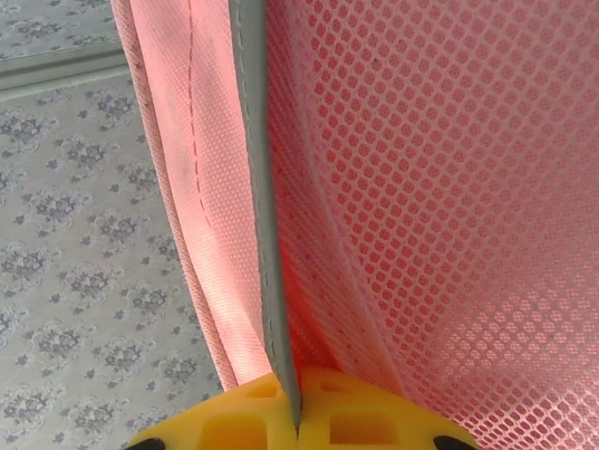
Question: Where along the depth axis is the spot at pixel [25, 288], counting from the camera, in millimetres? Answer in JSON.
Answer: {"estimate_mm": 572}

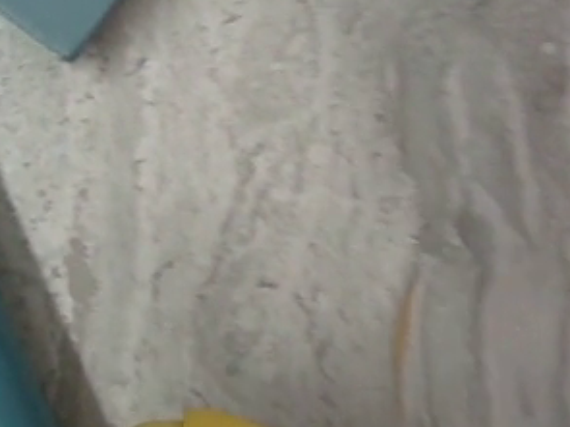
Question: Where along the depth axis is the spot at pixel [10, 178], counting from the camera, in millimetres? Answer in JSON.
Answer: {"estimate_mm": 126}

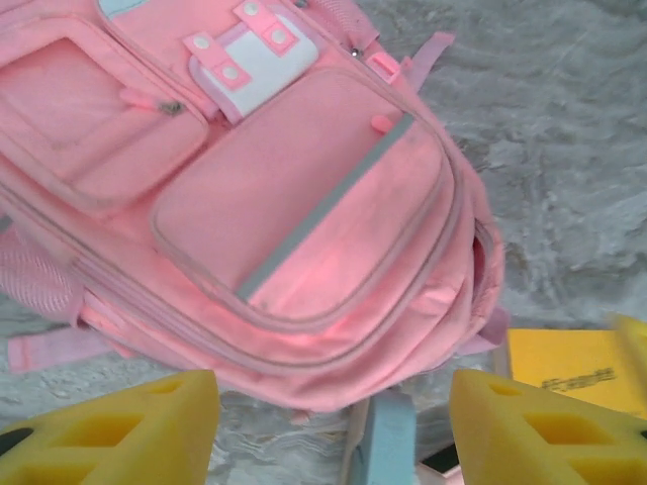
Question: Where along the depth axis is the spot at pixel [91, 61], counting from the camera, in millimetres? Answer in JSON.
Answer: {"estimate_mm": 295}

